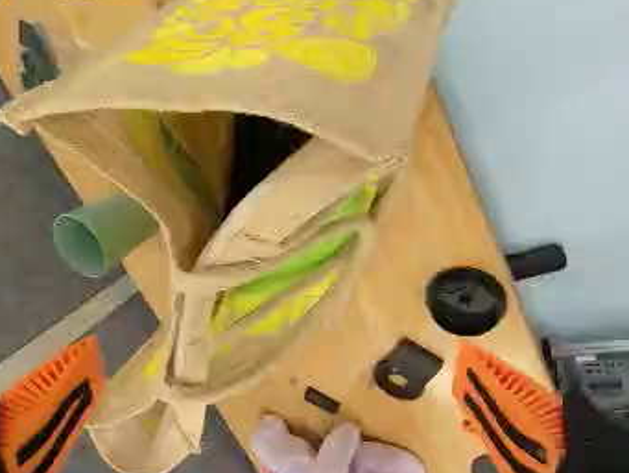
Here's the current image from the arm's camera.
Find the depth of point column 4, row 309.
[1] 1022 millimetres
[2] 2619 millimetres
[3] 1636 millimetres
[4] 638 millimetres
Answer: [4]
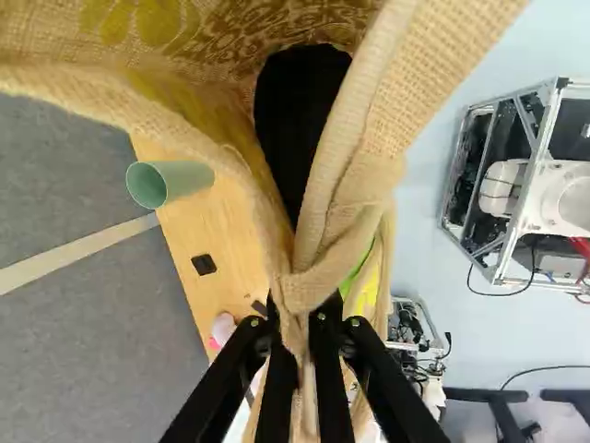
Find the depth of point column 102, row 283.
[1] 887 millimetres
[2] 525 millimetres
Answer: [2]
